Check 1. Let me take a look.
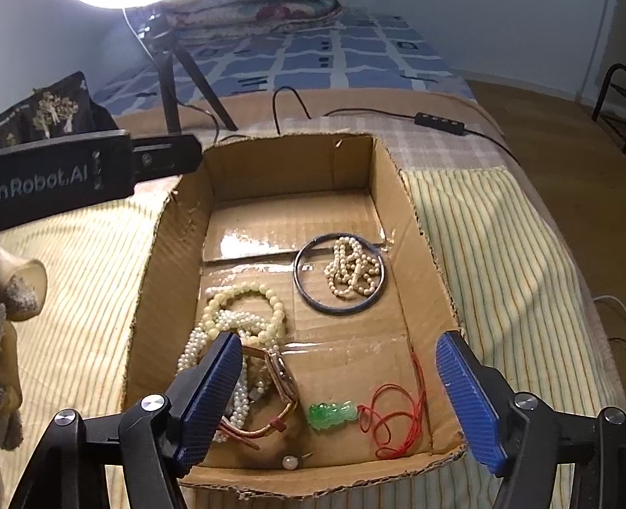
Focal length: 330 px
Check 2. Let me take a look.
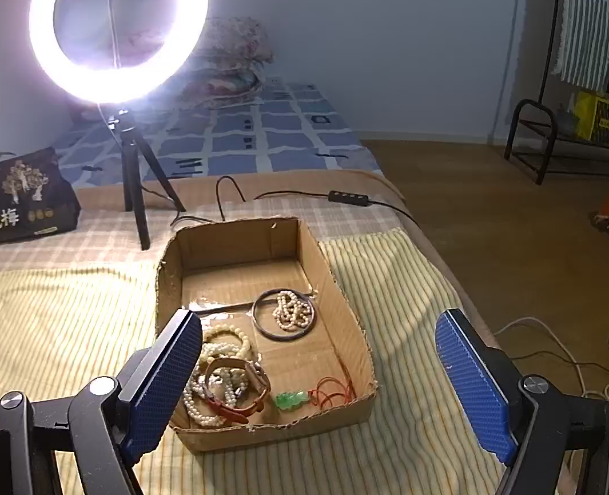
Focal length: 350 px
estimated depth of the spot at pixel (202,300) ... 16 inches
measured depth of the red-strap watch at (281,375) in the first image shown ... 7 inches
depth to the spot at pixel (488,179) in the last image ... 60 inches
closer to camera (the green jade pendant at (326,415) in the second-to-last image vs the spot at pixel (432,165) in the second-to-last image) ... The green jade pendant at (326,415) in the second-to-last image
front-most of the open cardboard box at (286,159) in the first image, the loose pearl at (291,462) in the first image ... The loose pearl
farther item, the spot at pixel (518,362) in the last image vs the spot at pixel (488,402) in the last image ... The spot at pixel (518,362) in the last image
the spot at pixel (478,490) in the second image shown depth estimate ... 9 inches
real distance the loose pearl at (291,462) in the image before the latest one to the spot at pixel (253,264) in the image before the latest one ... 6 inches
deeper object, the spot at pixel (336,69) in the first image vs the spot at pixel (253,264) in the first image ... The spot at pixel (336,69) in the first image
